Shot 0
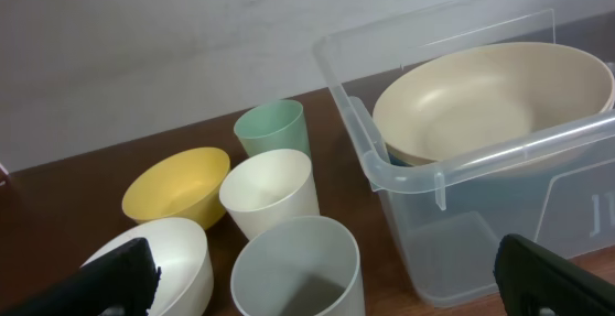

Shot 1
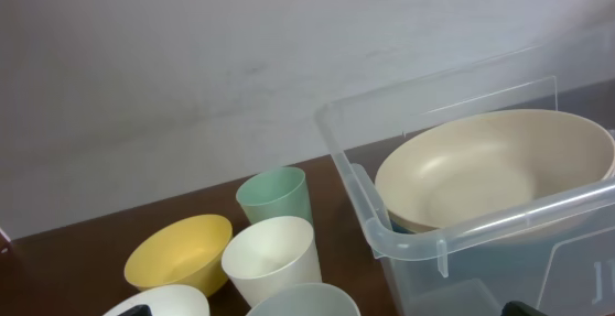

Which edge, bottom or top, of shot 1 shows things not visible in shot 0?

top

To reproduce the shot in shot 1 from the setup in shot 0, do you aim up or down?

up

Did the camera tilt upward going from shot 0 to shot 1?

yes

